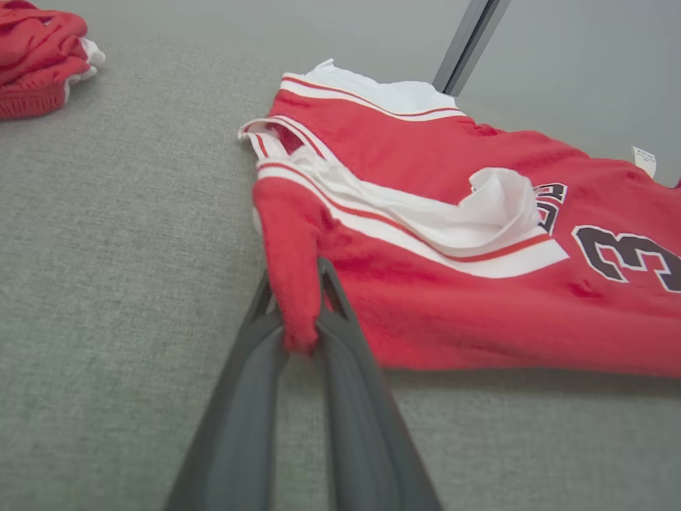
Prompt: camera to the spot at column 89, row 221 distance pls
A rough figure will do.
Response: 6 inches

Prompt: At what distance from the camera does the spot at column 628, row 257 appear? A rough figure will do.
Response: 9 inches

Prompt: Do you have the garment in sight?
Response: yes

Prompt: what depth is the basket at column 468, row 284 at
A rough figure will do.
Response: no basket in view

